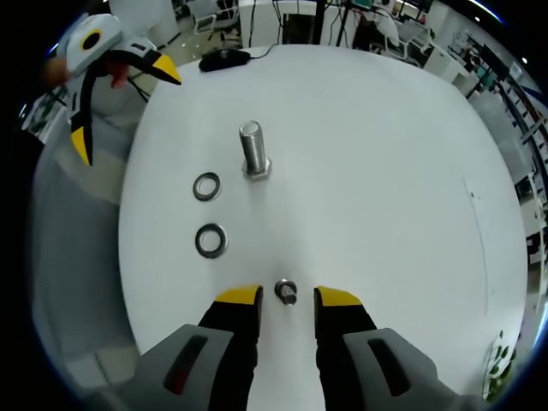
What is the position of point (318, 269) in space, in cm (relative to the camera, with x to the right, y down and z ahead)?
(3.6, 5.8, 16.7)

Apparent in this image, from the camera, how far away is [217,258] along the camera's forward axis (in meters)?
0.169

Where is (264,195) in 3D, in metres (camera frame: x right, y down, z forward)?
(-0.017, -0.014, 0.190)

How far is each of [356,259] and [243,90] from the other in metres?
0.295

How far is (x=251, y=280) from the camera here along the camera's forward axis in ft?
0.534

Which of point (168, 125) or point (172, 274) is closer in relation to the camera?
point (172, 274)

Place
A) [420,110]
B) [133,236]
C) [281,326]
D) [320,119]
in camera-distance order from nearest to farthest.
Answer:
[281,326]
[133,236]
[320,119]
[420,110]

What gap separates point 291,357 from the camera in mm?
137

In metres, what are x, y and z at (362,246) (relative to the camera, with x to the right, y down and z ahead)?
(0.085, 0.038, 0.174)

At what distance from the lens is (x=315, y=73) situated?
10.69 inches

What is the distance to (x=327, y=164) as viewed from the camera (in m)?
0.203

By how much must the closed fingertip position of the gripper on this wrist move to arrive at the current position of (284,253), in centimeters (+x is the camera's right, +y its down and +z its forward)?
(0.0, -2.0, 4.6)

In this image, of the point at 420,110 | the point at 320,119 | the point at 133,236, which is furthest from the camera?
the point at 420,110

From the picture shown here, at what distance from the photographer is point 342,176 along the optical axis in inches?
7.80

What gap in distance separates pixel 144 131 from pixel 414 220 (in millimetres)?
434

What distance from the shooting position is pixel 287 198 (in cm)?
18.9

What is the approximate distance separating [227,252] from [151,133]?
0.240 m

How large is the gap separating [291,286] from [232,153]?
162mm

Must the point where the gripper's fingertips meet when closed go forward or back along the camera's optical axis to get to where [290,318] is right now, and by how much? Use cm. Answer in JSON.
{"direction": "forward", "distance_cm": 2.6}

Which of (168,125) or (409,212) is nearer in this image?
(409,212)

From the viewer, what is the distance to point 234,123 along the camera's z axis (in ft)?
0.732

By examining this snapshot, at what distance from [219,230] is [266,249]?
2.03 inches

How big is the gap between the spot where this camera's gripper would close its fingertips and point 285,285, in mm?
36

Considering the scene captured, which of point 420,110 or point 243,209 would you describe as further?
point 420,110

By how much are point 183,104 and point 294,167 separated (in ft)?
0.755

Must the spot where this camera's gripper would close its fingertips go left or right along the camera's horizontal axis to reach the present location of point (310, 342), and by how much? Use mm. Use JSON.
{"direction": "right", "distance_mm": 25}

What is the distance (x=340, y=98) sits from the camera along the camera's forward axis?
24.5 centimetres
